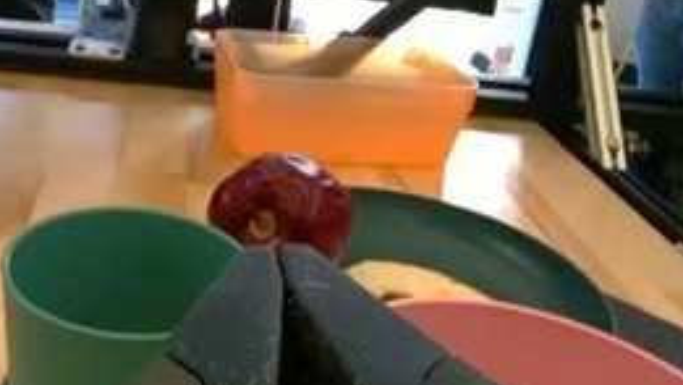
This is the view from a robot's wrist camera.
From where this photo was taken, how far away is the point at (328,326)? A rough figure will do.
8 cm
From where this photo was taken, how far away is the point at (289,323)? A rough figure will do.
9 cm
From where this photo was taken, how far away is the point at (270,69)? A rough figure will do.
71 cm
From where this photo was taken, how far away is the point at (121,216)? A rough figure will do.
29 cm
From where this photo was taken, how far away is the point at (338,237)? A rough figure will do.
41 cm
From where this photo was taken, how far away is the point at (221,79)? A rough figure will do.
65 cm
